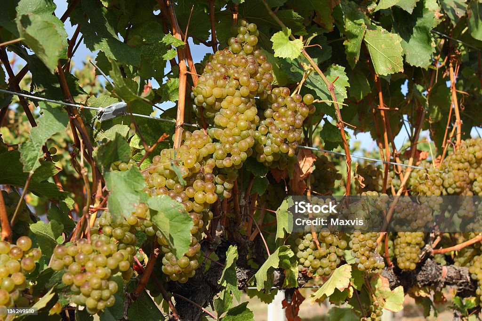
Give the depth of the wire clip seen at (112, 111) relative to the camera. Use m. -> 0.898 metres.
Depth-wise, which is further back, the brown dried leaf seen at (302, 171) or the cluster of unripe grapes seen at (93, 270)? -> The brown dried leaf.
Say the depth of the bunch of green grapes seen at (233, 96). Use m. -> 0.925 metres.
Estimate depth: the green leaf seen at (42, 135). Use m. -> 0.805 metres.
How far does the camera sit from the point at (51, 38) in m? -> 0.740 metres.
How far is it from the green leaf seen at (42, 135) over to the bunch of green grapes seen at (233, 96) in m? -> 0.265 metres.
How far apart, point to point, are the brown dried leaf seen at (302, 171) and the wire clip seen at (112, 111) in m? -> 0.374 metres.
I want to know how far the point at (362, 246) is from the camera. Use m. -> 1.150 metres.
